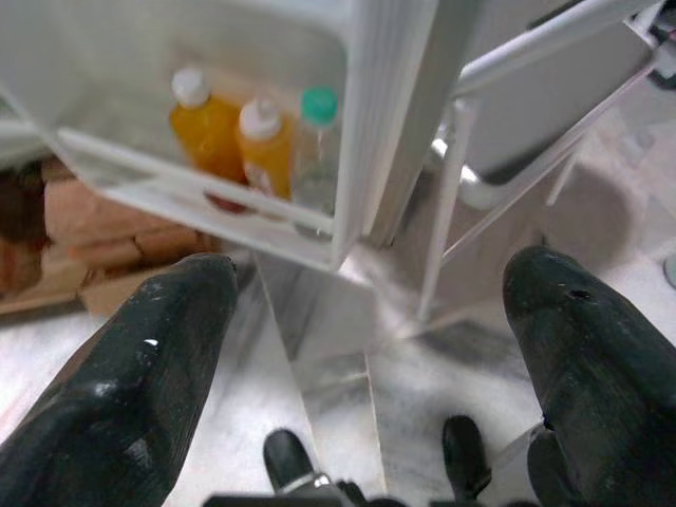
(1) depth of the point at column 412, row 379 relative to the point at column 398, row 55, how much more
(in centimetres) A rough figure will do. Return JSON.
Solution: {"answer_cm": 48}
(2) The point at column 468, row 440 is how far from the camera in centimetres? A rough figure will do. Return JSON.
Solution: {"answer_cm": 70}
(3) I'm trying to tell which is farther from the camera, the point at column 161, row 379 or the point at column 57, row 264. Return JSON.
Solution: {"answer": "point at column 57, row 264"}
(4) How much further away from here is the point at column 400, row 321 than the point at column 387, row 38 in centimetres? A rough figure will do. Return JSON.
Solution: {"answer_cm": 54}
